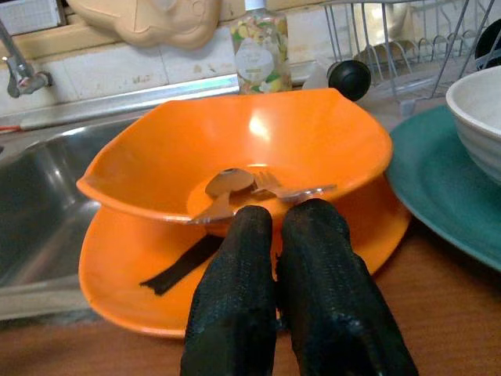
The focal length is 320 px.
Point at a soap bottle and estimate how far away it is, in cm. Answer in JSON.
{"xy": [260, 31], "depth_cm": 42.9}
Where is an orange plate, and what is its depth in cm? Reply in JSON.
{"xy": [310, 136], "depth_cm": 25.9}
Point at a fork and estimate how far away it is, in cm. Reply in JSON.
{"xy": [267, 183], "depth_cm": 24.9}
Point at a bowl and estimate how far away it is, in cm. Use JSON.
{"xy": [473, 97], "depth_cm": 21.3}
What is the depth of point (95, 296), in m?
0.16
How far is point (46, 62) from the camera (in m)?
0.60
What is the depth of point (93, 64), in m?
0.60
